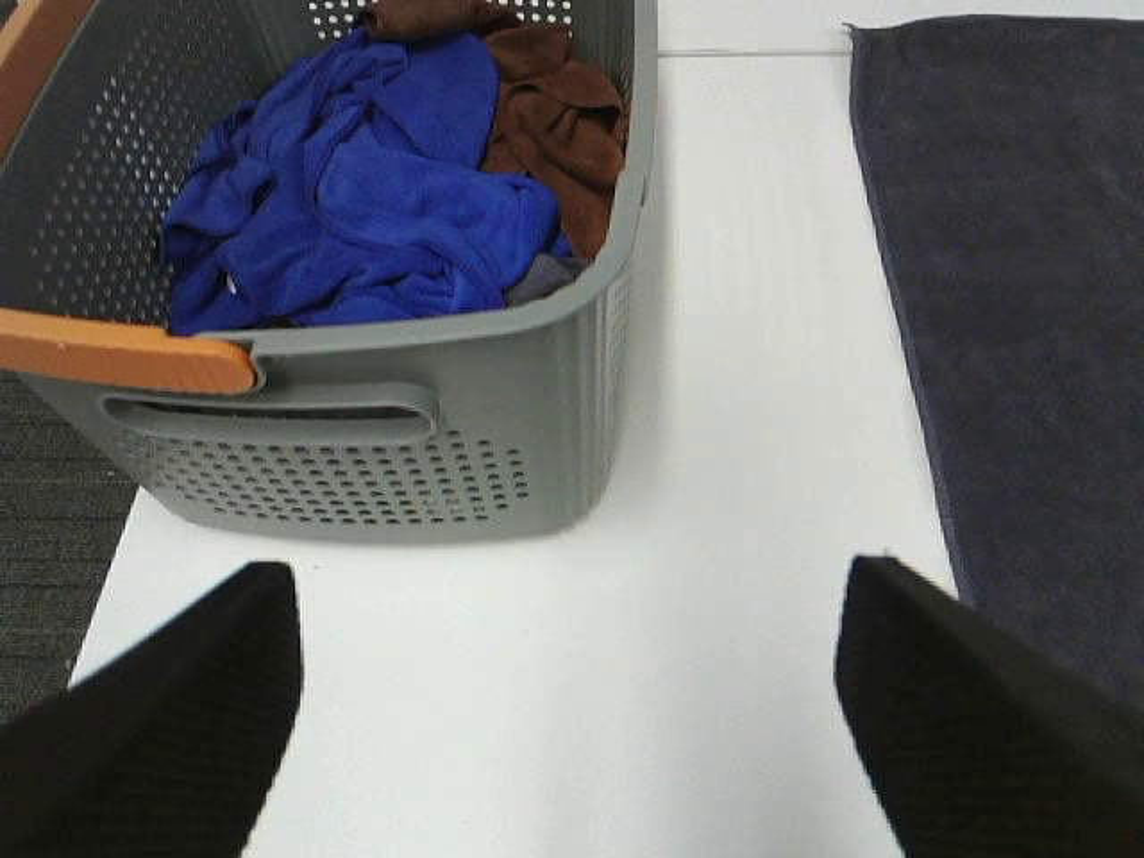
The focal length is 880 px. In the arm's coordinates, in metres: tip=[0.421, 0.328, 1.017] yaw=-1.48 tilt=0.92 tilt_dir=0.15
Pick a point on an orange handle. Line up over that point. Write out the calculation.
Orange handle: pixel (126, 349)
Going straight down, the gripper lands at: (597, 833)
Gap right in the image ≈ -0.141 m
Gap up in the image ≈ 0.118 m
Image right, in the arm's axes = (cos(yaw), sin(yaw)) = (cos(-1.48), sin(-1.48)) = (0.091, -0.996)
Image up, in the arm's axes = (-sin(yaw), cos(yaw)) = (0.996, 0.091)
Move = gap right × image right + gap up × image up = -0.141 × (0.091, -0.996) + 0.118 × (0.996, 0.091) = (0.105, 0.151) m
Target = tip + move = (0.421, 0.328) + (0.105, 0.151) = (0.526, 0.479) m
Length of the move = √(0.105² + 0.151²) = 0.184 m
Lined up before moving (within 0.02 m)? 0.184 ≥ 0.02, so no
